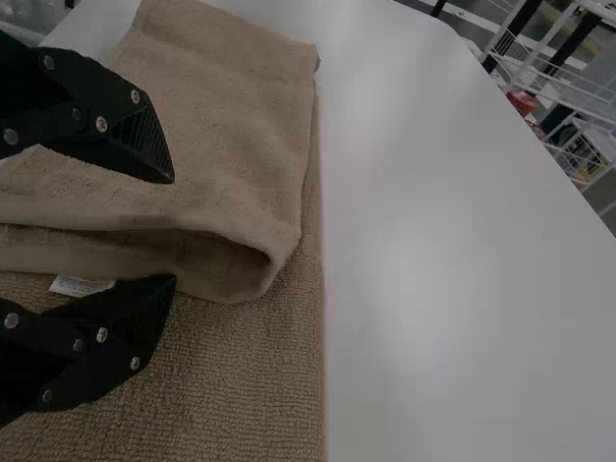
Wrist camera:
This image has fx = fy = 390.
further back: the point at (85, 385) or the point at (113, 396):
The point at (113, 396).
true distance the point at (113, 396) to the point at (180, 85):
0.25 m.
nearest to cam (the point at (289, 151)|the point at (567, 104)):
The point at (289, 151).
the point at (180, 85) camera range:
0.32 m.
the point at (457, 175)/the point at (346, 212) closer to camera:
The point at (346, 212).
